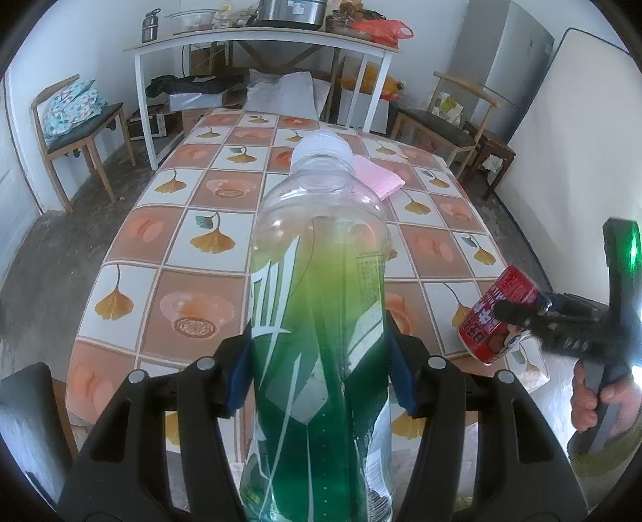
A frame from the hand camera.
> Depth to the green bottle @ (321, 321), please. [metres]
0.087 m
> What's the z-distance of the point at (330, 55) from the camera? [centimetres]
157.3 cm
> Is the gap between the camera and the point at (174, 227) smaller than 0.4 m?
Yes
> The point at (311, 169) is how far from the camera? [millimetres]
121 mm
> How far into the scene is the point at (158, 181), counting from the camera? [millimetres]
313 mm
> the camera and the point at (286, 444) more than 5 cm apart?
Yes
